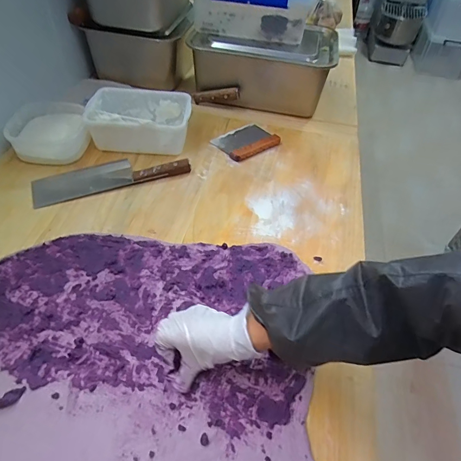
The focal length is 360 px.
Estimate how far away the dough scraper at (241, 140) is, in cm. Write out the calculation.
Endpoints: (210, 143), (280, 139)
Physical size: about 17.3 cm
Size in pixels = sqrt((280 - 210)^2 + (143 - 139)^2) = 70 px
Distance from the camera = focal length * physical size / size in pixels = 360 * 17.3 / 70 = 89.0 cm
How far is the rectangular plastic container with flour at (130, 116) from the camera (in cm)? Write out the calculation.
Endpoints: (82, 116), (188, 122)
Physical size: about 24.9 cm
Size in pixels = sqrt((188 - 82)^2 + (122 - 116)^2) = 106 px
Distance from the camera = focal length * physical size / size in pixels = 360 * 24.9 / 106 = 84.6 cm
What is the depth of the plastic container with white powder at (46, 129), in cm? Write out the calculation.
Endpoints: (3, 133), (89, 133)
Physical size: about 19.9 cm
Size in pixels = 89 - 3 = 86 px
Distance from the camera = focal length * physical size / size in pixels = 360 * 19.9 / 86 = 83.3 cm
